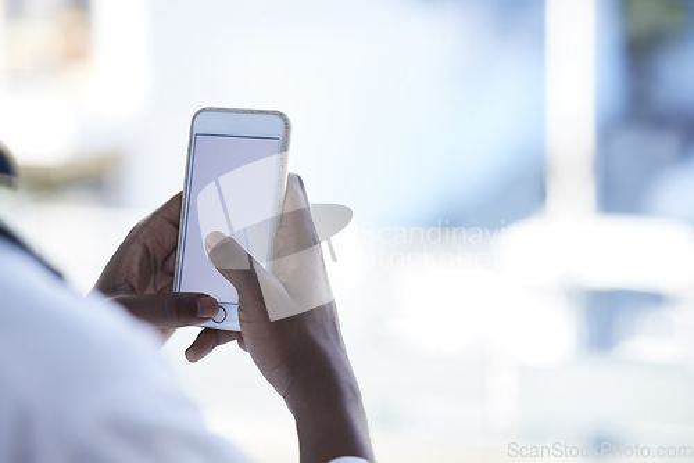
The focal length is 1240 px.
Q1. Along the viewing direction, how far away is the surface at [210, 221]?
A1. 75.8 cm

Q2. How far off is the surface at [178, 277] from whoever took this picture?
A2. 75.6 cm

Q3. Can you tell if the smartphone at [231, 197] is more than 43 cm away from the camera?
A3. Yep

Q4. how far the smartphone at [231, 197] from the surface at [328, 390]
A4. 16.2 cm

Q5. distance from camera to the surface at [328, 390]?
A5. 63.4 cm

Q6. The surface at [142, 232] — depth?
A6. 77.1 cm

